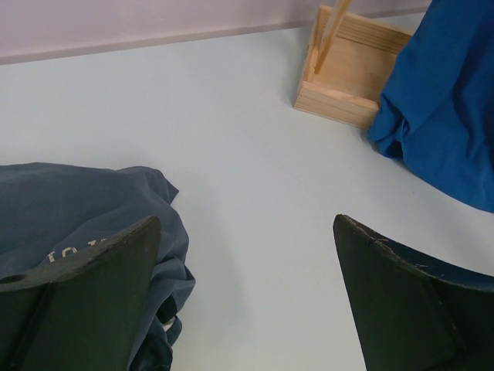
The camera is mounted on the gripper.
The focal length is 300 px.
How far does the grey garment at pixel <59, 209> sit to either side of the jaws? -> left by 20.6cm
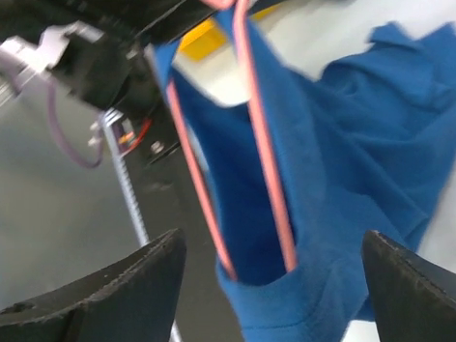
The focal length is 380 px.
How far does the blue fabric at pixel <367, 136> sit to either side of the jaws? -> right by 9.3cm
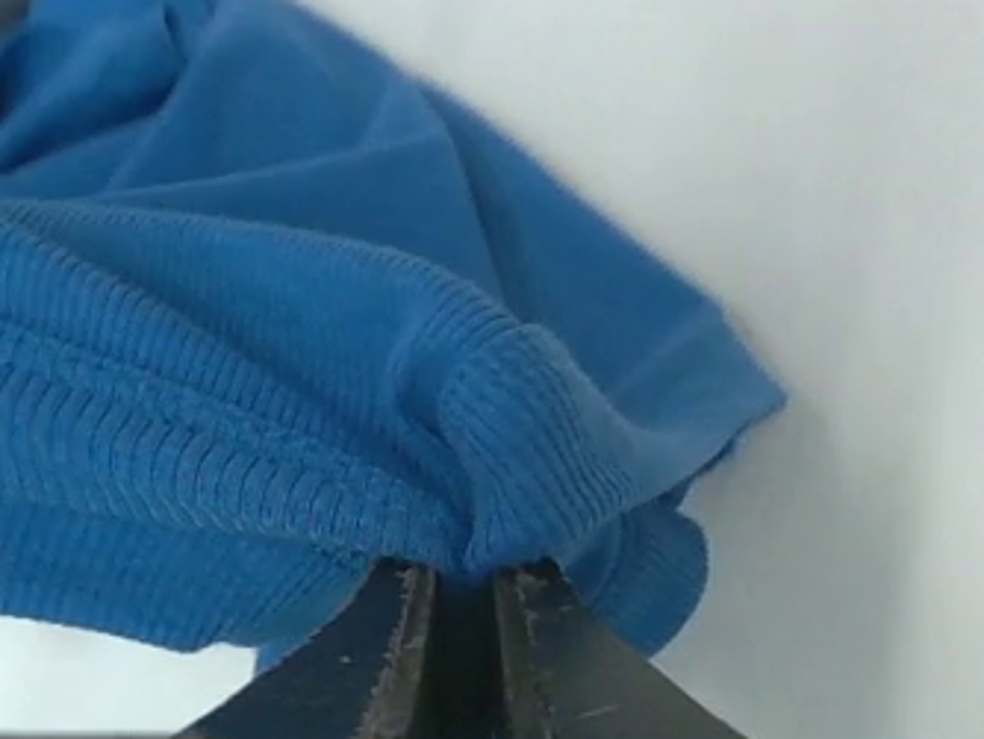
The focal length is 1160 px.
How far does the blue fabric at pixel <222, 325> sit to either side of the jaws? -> left by 3.2cm
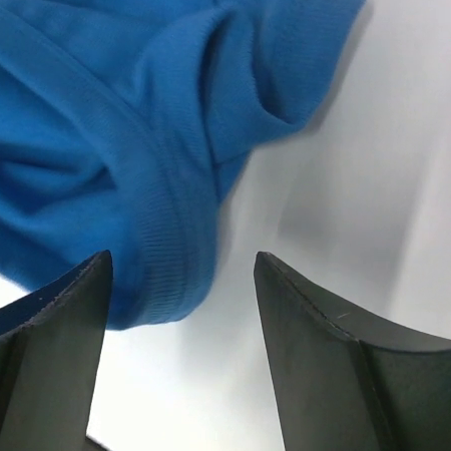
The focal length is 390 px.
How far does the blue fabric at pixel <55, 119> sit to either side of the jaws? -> left by 5.2cm
